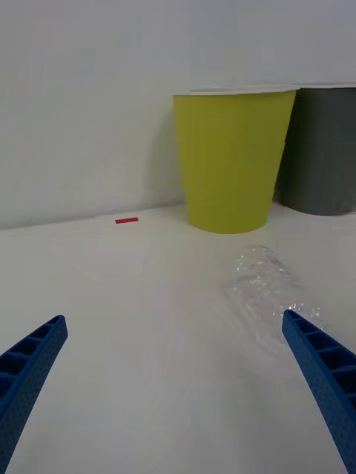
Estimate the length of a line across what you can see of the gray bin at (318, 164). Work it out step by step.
True span: about 22.8 cm
Edges: (316, 89), (316, 214)
Span in pixels = 214 - 89 = 125 px
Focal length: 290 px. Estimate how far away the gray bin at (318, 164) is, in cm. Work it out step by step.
Depth = focal length * true span / span in pixels = 290 * 22.8 / 125 = 52.9 cm
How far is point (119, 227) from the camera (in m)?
0.565
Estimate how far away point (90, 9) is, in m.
0.461
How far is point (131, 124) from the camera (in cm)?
55.7
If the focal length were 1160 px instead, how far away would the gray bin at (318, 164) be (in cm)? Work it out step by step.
Depth = focal length * true span / span in pixels = 1160 * 22.8 / 125 = 211.6 cm
